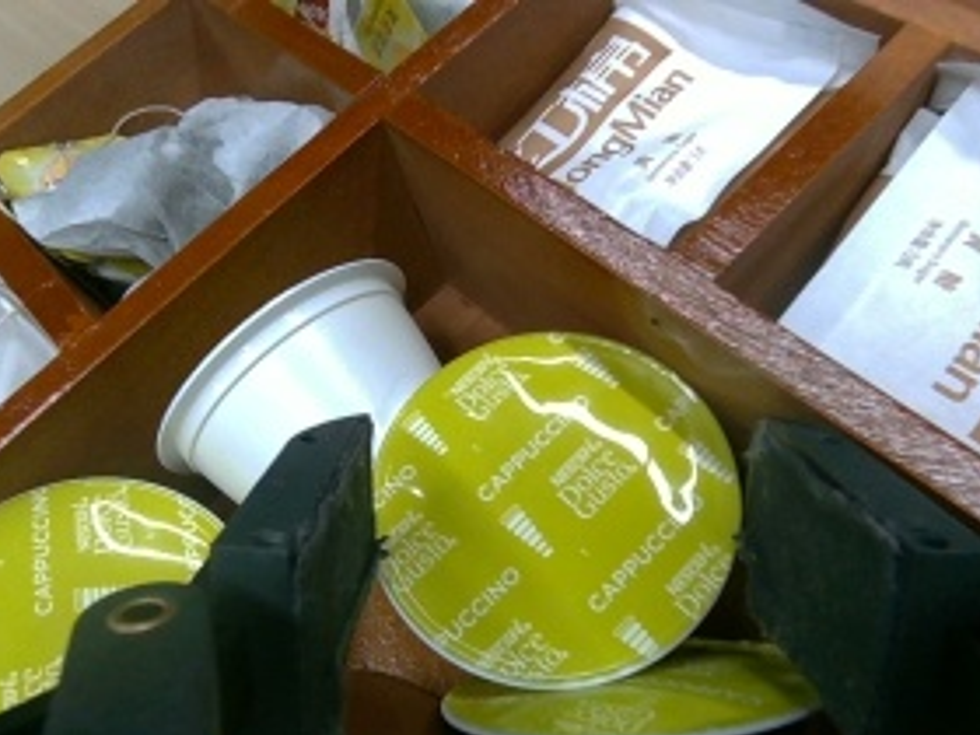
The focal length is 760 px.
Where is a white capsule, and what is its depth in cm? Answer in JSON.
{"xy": [295, 376], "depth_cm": 11.3}
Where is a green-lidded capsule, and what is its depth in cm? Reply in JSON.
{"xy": [561, 474], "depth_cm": 11.0}
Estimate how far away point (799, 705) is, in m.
0.07
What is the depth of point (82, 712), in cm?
5.2
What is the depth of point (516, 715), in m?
0.09
